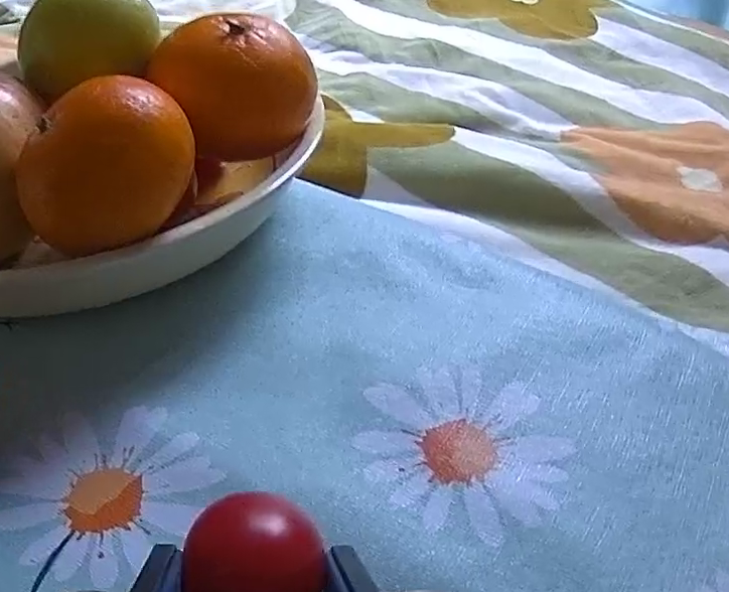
> I want to know how far the spot at pixel <255, 394> is from the camera. Give it in cm. Tell me briefly.
It's about 21.6 cm away.
> Farther one, the spot at pixel <222, 77> or the spot at pixel <384, 76>? Tell me briefly.
I'd go with the spot at pixel <384, 76>.
> Give me the range from the camera to the spot at pixel <418, 327>. Give it in cm. Tell me briefly.
Around 24.1 cm.
